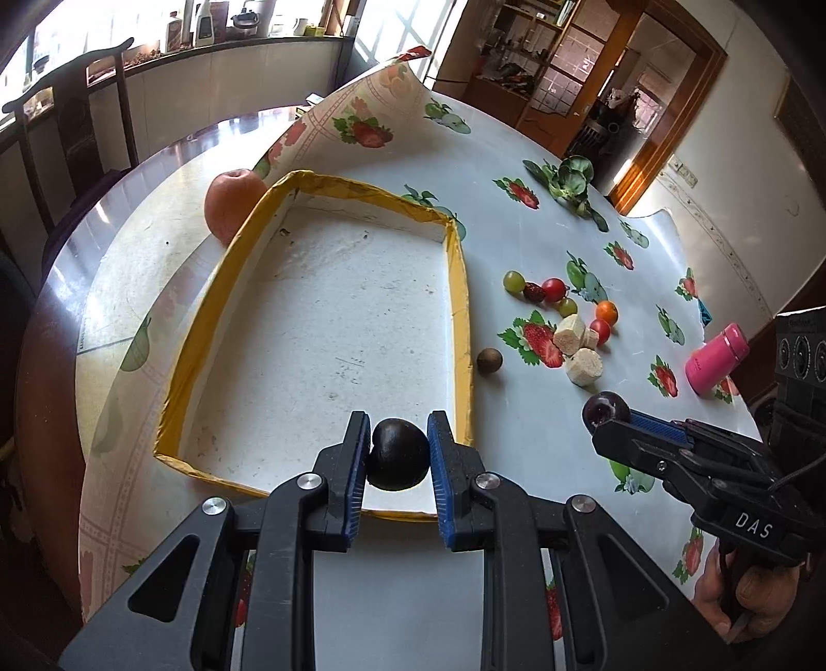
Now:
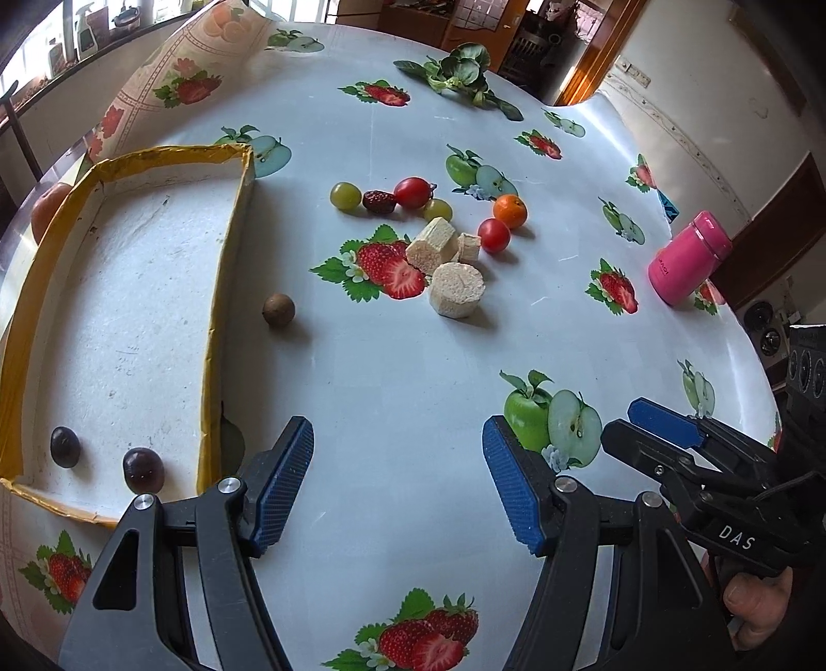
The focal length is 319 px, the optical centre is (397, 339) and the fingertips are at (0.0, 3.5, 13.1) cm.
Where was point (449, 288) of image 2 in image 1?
[586, 366]
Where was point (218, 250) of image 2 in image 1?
[429, 299]
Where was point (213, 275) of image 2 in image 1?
[429, 319]
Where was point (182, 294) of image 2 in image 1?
[404, 327]
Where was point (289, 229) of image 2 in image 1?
[477, 298]
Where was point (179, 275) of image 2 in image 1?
[397, 310]
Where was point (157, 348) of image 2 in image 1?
[385, 366]
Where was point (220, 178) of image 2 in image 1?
[415, 234]
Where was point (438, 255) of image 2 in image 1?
[577, 341]
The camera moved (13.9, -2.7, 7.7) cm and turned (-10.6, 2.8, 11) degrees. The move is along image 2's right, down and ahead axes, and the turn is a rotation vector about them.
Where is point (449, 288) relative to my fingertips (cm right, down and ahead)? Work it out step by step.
Same point in image 1: (586, 366)
Lens distortion: too large to triangulate
Depth: about 20.8 cm
Right of the camera = (x - centre x) * depth / focal length = (449 - 397) * 20.8 / 319 = 3.4 cm
Down from the camera = (y - centre y) * depth / focal length = (288 - 339) * 20.8 / 319 = -3.3 cm
From the fingertips = (right, down, depth) - fingertips = (3.4, -3.3, 20.8) - (0.0, 3.5, 13.1) = (3.4, -6.8, 7.7) cm
Between the fingers? no
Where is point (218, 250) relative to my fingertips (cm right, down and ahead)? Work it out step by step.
Same point in image 1: (429, 299)
Lens distortion: too large to triangulate
Depth: about 20.8 cm
Right of the camera: about -13.7 cm
Down from the camera: about -6.8 cm
From the fingertips = (right, down, depth) - fingertips = (-13.7, -6.8, 20.8) - (0.0, 3.5, 13.1) = (-13.7, -10.3, 7.7) cm
Between the fingers? no
